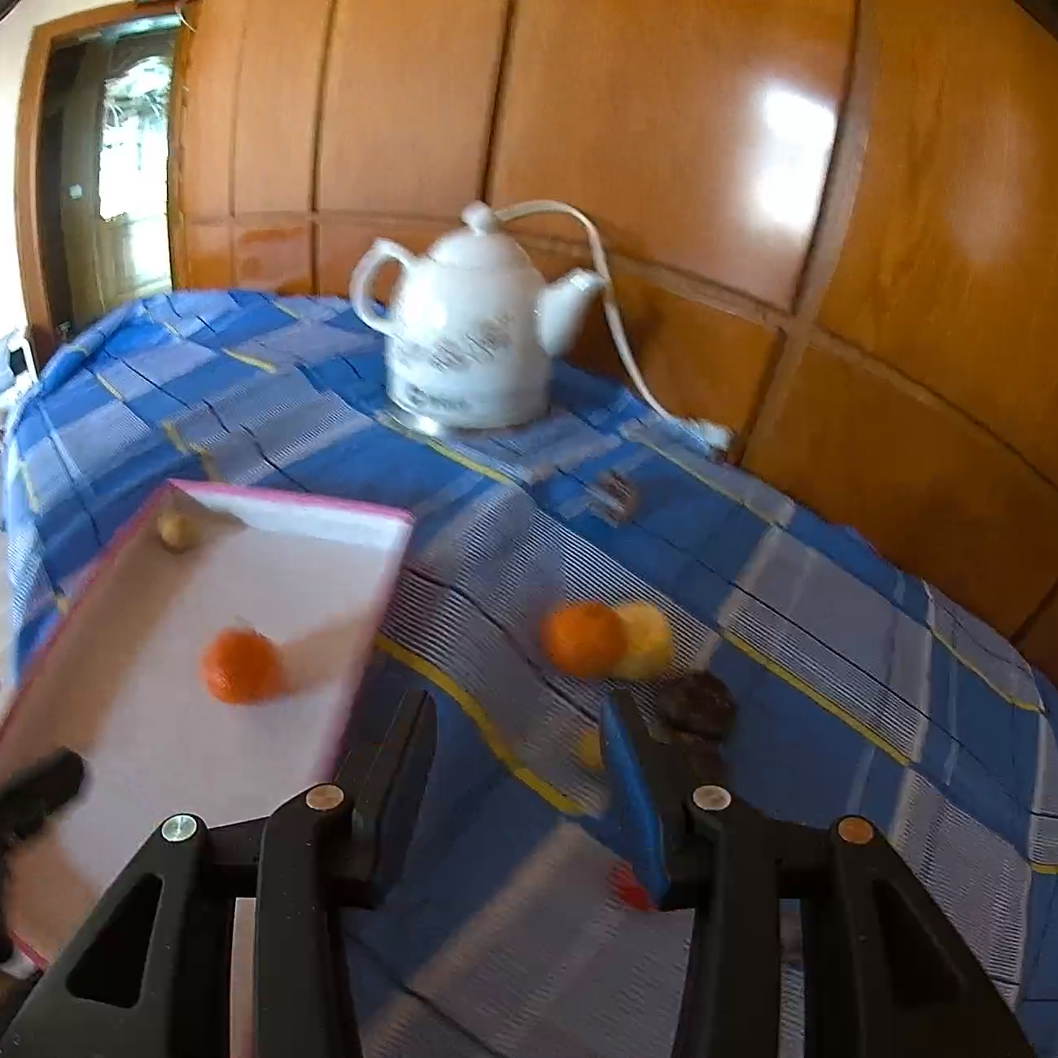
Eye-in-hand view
Operator: Is the breadth of the large orange at <583, 640> smaller than 3 cm?
Robot: nope
Operator: i need the depth for the large orange at <583, 640>
Robot: 24.5 cm or so.
Operator: If you stretched a string from the large orange at <583, 640> straight to the white kettle at <475, 328>, how long would it be?
Robot: It's about 25.7 cm.
